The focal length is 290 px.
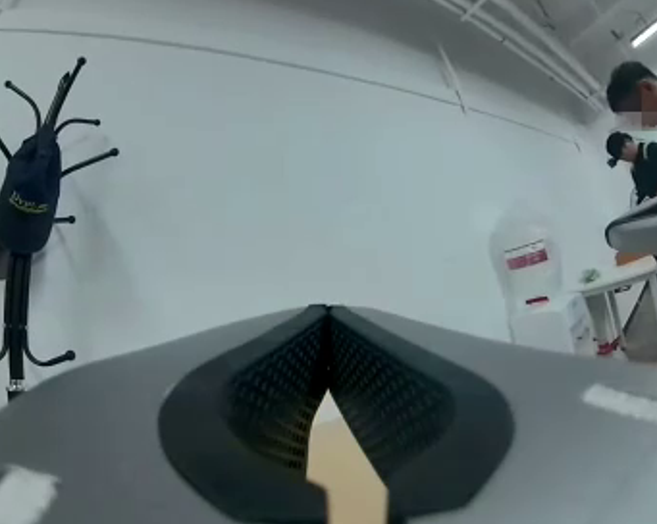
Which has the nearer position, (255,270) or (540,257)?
(255,270)

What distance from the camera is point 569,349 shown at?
1.07m

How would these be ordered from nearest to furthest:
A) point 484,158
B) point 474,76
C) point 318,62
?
point 318,62 < point 484,158 < point 474,76

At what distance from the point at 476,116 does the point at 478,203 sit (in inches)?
27.76

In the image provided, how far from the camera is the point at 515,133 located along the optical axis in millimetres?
1838

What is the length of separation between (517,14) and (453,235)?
174.8cm

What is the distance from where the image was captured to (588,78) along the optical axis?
210.7 centimetres

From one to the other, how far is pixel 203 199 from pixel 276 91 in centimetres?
54.4

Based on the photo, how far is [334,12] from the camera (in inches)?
50.13

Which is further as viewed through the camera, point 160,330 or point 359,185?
point 359,185

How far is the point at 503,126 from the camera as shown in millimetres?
1785

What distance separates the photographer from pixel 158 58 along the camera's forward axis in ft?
2.60

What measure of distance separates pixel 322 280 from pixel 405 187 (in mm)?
559

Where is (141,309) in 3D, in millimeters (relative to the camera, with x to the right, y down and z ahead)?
(-479, 147, 708)

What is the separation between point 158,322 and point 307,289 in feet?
1.41

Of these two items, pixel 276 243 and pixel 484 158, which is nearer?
pixel 276 243

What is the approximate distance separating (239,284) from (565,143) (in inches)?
133.12

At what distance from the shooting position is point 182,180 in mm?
797

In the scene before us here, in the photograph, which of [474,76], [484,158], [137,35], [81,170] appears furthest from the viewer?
[474,76]

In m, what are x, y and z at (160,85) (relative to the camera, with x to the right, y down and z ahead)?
(-0.595, -0.576, 0.790)

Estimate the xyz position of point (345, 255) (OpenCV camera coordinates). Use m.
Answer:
(0.059, -0.021, 1.001)

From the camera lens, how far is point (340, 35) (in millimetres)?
1235

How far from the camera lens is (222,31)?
928 millimetres
